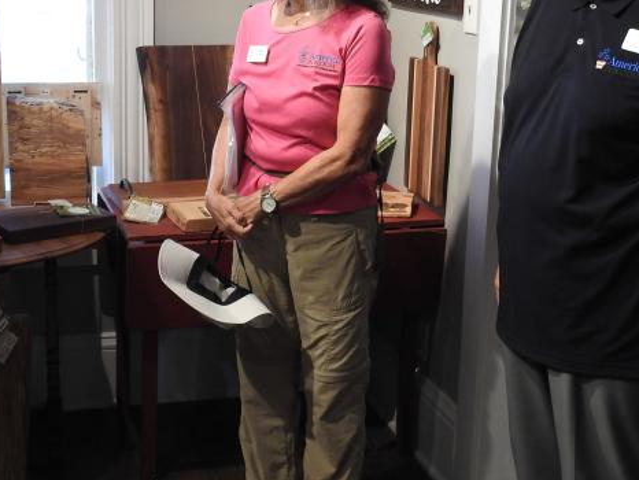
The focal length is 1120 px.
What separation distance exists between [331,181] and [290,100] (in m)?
0.22

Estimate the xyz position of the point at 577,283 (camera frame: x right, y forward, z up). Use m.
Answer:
(0.46, 2.03, -0.08)

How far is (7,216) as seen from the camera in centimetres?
302

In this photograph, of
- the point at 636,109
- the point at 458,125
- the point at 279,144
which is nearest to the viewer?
the point at 636,109

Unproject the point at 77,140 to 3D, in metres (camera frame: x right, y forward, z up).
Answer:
(-0.76, 3.44, 0.31)

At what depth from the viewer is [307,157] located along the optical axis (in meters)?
2.62

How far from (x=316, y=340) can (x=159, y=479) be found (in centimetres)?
83

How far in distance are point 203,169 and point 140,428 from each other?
0.83 m

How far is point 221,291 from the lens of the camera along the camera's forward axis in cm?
271

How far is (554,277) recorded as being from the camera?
2.06 metres

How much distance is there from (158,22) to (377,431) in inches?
58.6

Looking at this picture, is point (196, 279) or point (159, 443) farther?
point (159, 443)

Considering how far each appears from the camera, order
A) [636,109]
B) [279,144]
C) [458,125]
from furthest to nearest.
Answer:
[458,125]
[279,144]
[636,109]

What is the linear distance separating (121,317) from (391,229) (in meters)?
0.86

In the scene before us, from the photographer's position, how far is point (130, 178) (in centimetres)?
359

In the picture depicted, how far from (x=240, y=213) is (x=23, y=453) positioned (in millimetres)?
890

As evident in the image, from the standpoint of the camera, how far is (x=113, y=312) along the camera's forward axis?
3.65 meters

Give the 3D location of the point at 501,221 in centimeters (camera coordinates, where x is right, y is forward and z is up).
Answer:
(35, 219, 4)

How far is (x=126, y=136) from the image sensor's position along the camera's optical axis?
3551mm

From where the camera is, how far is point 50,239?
2962mm

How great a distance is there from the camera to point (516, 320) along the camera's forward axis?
2.16 metres

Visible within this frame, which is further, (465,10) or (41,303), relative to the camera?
(41,303)

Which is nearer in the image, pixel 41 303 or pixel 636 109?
pixel 636 109
